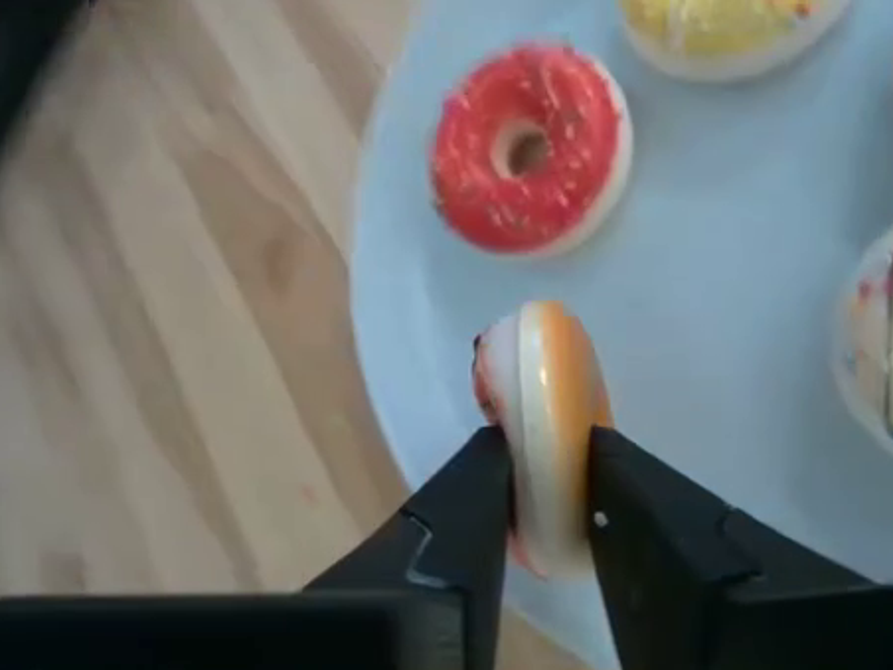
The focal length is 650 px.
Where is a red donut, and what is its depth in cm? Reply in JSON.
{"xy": [530, 147], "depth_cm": 14.6}
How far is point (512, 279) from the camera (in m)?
0.157
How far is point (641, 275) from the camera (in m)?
0.142
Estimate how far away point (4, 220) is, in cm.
30.7
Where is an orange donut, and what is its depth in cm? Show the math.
Pixel: (544, 419)
Edges: (521, 307), (582, 577)
Size in the image = sqrt((582 - 521)^2 + (577 - 307)^2) = 277 px
Real size: about 4.5 cm
Depth = focal length * real size / size in the image = 650 * 4.5 / 277 = 10.6 cm
